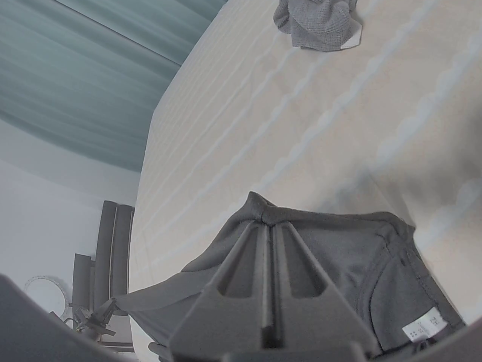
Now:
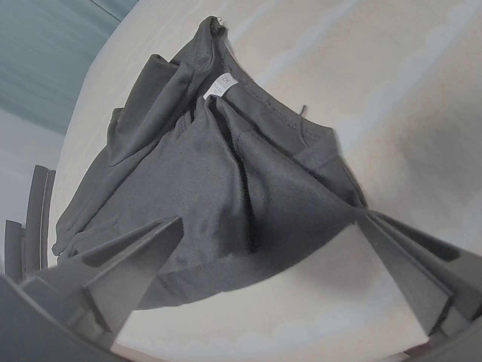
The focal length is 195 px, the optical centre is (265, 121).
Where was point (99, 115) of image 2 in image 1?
[189, 215]
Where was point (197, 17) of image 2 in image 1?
[334, 148]
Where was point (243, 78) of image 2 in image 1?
[450, 314]
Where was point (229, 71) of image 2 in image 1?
[433, 302]
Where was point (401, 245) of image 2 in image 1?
on the gripper
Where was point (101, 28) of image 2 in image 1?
[160, 72]
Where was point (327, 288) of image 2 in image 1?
out of view
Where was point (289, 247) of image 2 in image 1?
out of view
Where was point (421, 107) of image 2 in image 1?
out of view
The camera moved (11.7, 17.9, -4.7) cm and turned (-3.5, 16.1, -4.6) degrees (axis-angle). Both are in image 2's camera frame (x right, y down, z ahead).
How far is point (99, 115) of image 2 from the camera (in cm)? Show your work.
Match in image 1: (189, 215)
Lens distortion: too large to triangulate
Estimated depth ≈ 38.3 cm
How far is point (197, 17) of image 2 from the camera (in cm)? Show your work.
Match in image 1: (334, 148)
Lens distortion: too large to triangulate
Estimated depth ≈ 26.5 cm
